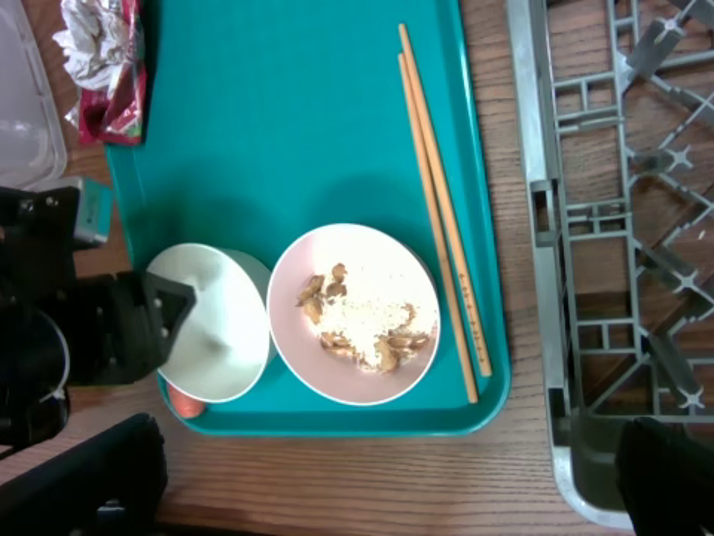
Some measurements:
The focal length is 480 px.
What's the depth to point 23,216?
approx. 11.6 in

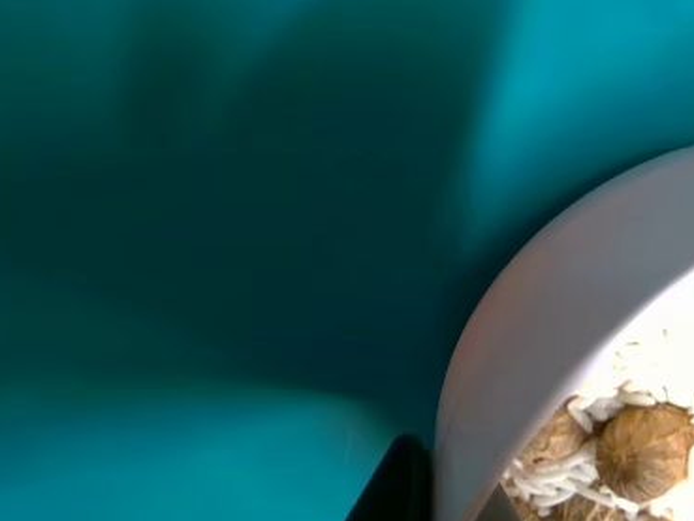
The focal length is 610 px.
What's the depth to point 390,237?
approx. 3.7 in

